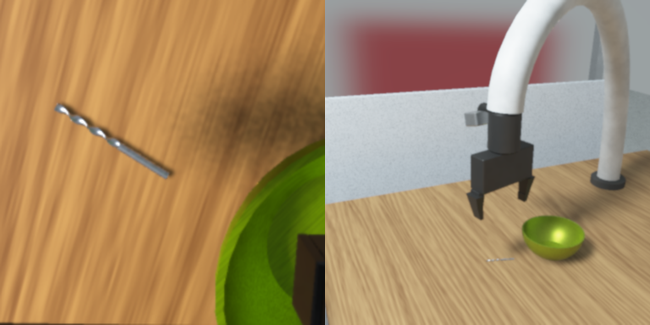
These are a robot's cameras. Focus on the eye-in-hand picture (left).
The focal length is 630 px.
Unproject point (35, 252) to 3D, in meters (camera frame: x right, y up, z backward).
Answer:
(-0.052, -0.037, -0.259)

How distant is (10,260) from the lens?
26.0 centimetres

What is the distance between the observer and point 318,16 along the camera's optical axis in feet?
0.783

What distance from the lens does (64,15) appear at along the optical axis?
23.3 centimetres

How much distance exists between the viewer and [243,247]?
24.6cm

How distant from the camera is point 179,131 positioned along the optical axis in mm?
248

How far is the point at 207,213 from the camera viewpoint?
0.849ft

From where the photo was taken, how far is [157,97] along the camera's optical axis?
0.244m

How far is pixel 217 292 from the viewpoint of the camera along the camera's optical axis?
216mm

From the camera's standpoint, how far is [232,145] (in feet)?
0.824
